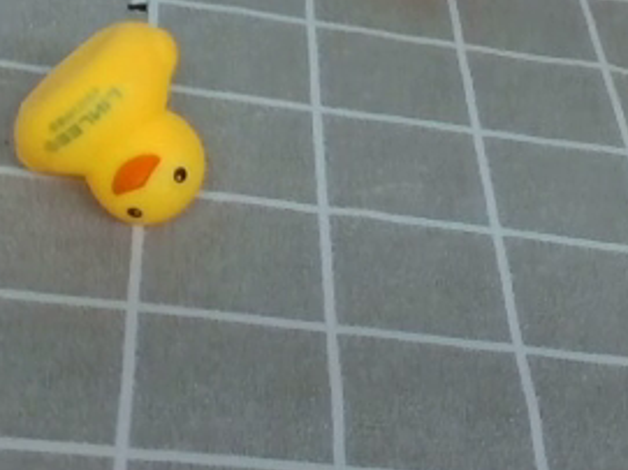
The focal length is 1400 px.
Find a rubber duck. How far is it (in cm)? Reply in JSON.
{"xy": [98, 121], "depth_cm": 33.6}
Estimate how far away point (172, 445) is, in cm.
30.9
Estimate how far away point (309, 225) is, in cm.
37.1
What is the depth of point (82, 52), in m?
0.358
